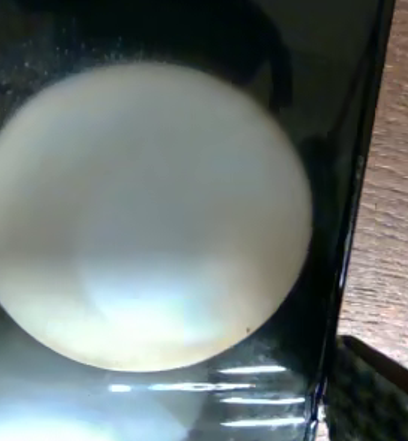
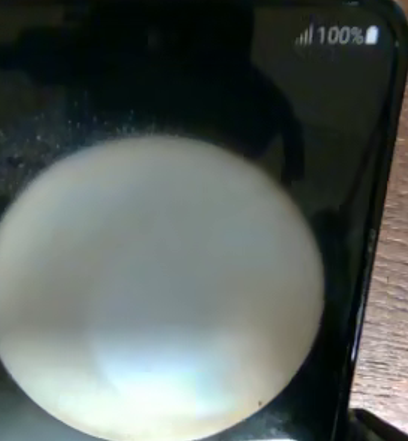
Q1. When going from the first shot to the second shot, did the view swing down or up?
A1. Up

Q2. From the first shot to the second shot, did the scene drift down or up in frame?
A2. Down

